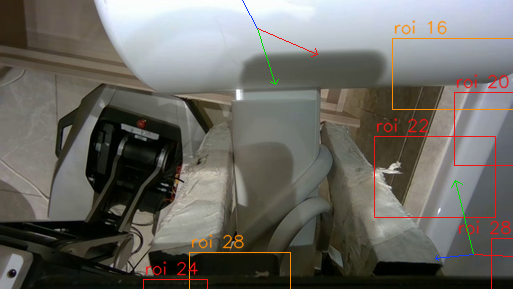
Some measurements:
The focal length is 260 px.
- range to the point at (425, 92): 20.6 in
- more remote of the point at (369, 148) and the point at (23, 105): the point at (23, 105)
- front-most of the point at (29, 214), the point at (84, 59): the point at (84, 59)
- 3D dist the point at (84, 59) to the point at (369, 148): 34.8 in
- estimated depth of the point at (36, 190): 50.0 in
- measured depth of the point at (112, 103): 32.6 in
